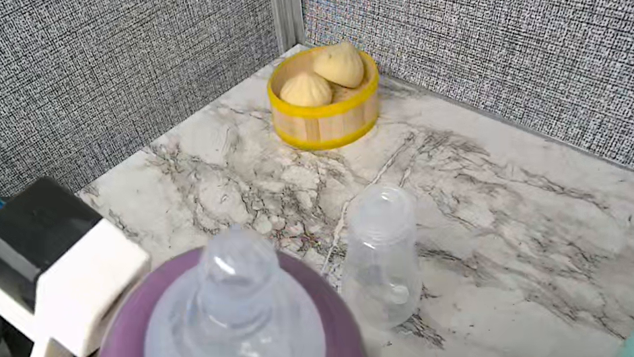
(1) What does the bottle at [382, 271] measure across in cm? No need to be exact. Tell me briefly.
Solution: Width-wise, the bottle at [382, 271] comes in at 6 centimetres.
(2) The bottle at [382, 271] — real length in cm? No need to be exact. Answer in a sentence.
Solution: The object referred to as the bottle at [382, 271] is roughly 14 centimetres long.
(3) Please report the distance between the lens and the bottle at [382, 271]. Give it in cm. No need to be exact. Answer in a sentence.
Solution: The distance between the camera and the bottle at [382, 271] comes out to 40 centimetres.
